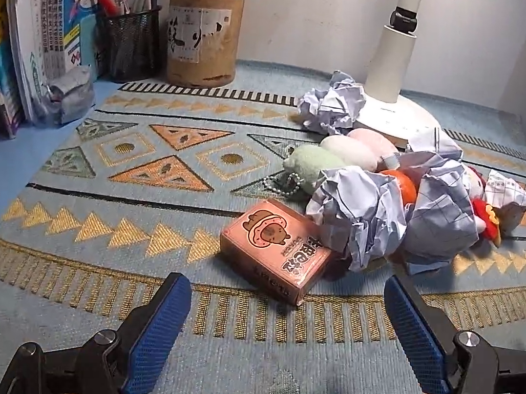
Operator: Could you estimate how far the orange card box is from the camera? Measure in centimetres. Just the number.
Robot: 16.3
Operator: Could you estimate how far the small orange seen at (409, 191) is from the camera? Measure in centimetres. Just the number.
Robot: 19.0
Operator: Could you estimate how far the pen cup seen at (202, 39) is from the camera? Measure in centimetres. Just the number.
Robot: 30.9
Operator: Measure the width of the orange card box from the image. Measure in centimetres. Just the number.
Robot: 5.8
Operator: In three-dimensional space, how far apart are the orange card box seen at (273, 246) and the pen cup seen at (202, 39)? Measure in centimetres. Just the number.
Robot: 27.3
